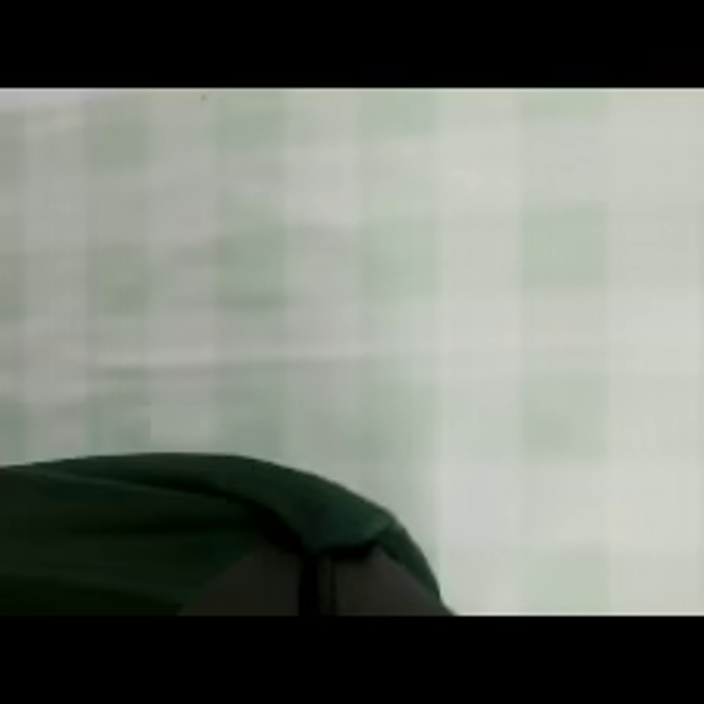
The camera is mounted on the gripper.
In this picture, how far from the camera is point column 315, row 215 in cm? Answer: 38.6
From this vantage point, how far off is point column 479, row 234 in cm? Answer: 36.7
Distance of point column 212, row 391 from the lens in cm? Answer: 40.3
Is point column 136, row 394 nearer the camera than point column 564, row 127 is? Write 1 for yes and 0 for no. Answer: 0
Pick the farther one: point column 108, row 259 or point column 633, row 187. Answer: point column 108, row 259
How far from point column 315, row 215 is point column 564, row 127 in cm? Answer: 13.0
